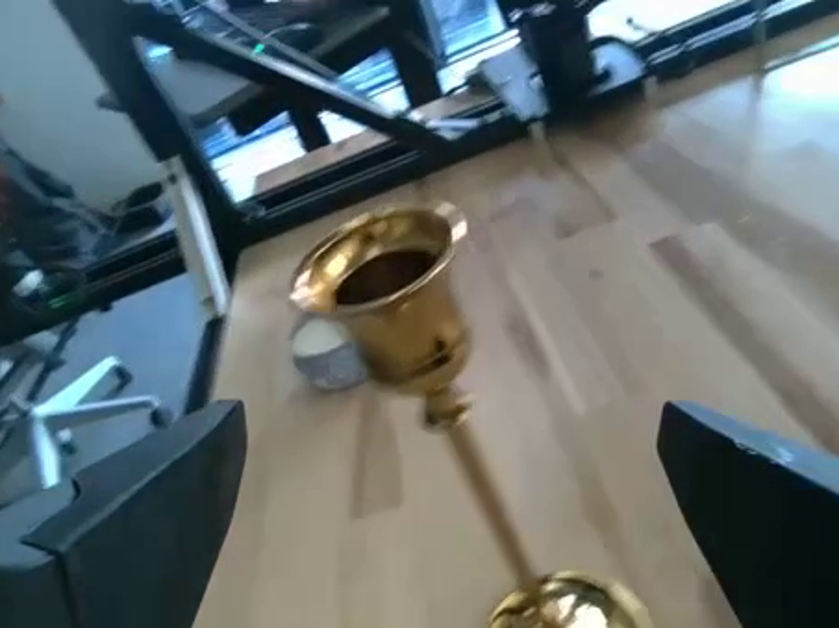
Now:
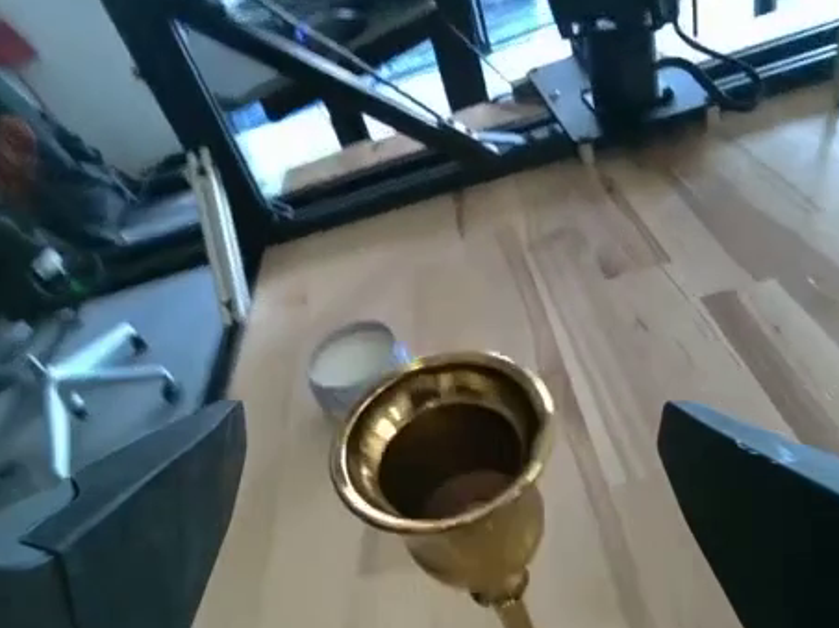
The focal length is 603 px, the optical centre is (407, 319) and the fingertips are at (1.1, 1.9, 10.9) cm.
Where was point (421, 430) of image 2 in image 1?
[369, 279]
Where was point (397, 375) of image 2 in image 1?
[345, 230]
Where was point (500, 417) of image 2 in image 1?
[425, 253]
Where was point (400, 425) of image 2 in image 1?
[353, 265]
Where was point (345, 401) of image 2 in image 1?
[327, 365]
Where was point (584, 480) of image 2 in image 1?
[549, 415]
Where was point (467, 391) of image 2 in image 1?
[401, 236]
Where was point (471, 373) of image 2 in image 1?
[402, 219]
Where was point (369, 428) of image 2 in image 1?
[326, 263]
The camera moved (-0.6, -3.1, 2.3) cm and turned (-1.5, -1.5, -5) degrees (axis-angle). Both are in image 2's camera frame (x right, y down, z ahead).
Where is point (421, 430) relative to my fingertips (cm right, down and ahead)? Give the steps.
Same point in image 1: (369, 279)
Lens distortion: small
With the camera's turn undone = (369, 279) rotated by (1.5, 1.5, 5) degrees = (389, 261)
Parallax in y = 261 − 430 = -169 px
Pixels from centre = 261 − 319 = -58 px
Depth = (focal length × move down − pixels from centre × move ahead) ÷ parallax = (603 × (-3.1) − (-58) × 2.3) ÷ (-169) = (-1869.3 − (-133.4)) ÷ (-169) = -1735.9 ÷ (-169) = 10.3 cm
Right of the camera = (x − centre x) × depth ÷ focal length = (421 − 407) × 10.3 ÷ 603 = 0.2 cm
Down from the camera = (y − centre y) × depth ÷ focal length = (430 − 319) × 10.3 ÷ 603 = 1.9 cm
From the fingertips = (right, down, depth) − fingertips = (0.2, 1.9, 10.3) − (1.1, 1.9, 10.9) = (-0.9, 0.0, -0.6) cm
Is that point where the fingertips would close? yes
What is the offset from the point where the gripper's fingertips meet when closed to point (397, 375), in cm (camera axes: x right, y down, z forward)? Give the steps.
Same point in image 1: (345, 230)
Lens distortion: small
With the camera's turn undone = (345, 230) rotated by (1.5, 1.5, 5) degrees = (369, 210)
Parallax in y = 210 − 375 = -165 px
Pixels from centre = 210 − 319 = -109 px
Depth = (focal length × move down − pixels from centre × move ahead) ÷ parallax = (603 × (-3.1) − (-109) × 2.3) ÷ (-165) = (-1869.3 − (-250.7)) ÷ (-165) = -1618.6 ÷ (-165) = 9.8 cm
Right of the camera = (x − centre x) × depth ÷ focal length = (397 − 407) × 9.8 ÷ 603 = -0.2 cm
Down from the camera = (y − centre y) × depth ÷ focal length = (375 − 319) × 9.8 ÷ 603 = 0.9 cm
From the fingertips = (right, down, depth) − fingertips = (-0.2, 0.9, 9.8) − (1.1, 1.9, 10.9) = (-1.3, -1.0, -1.1) cm
Is that point where the fingertips would close? maybe
